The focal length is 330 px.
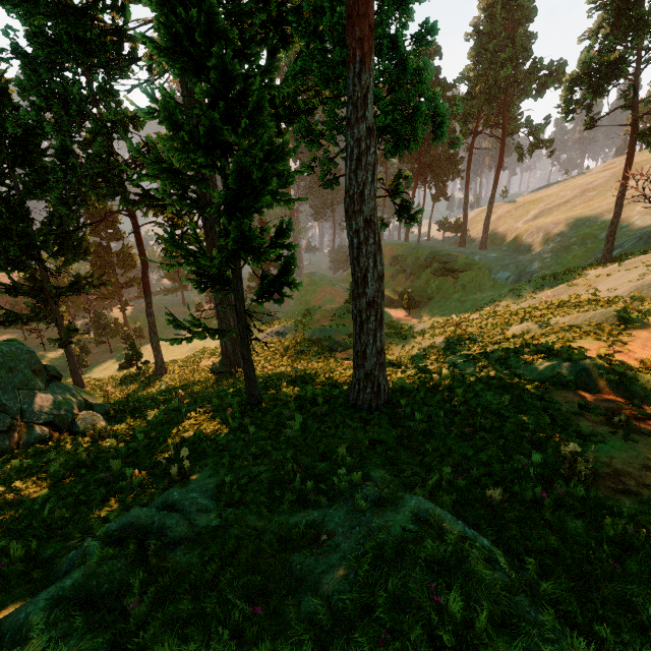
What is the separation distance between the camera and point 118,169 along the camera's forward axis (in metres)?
21.3

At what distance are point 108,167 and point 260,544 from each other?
26.0 meters

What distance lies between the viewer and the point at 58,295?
23.7m

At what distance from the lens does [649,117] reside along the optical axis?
59406mm

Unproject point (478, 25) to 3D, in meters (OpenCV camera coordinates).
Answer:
(21.91, -42.88, 46.59)

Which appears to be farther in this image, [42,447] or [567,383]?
[42,447]

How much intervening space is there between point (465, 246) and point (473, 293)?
17057mm

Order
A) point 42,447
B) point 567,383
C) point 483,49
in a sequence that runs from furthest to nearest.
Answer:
point 483,49 → point 42,447 → point 567,383

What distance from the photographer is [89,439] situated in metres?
10.9

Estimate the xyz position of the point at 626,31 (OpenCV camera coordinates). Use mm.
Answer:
(20388, -19974, 22078)

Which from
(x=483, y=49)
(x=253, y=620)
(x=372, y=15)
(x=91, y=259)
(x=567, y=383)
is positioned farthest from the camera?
(x=91, y=259)

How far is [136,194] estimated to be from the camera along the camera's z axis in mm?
24516

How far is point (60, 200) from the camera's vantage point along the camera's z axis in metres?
21.6

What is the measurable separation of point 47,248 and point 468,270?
145ft

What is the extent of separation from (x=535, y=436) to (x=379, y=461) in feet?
11.7

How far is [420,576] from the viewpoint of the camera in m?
3.46

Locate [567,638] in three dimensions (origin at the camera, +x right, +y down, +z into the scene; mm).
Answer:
(2169, 2808, 2922)

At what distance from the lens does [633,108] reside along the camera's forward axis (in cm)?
2350

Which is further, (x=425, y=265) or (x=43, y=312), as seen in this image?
(x=425, y=265)

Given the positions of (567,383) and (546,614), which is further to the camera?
(567,383)

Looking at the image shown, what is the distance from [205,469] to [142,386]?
72.7 feet

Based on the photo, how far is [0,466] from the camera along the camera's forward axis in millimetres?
8969

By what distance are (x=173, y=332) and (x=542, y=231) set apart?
59.8m
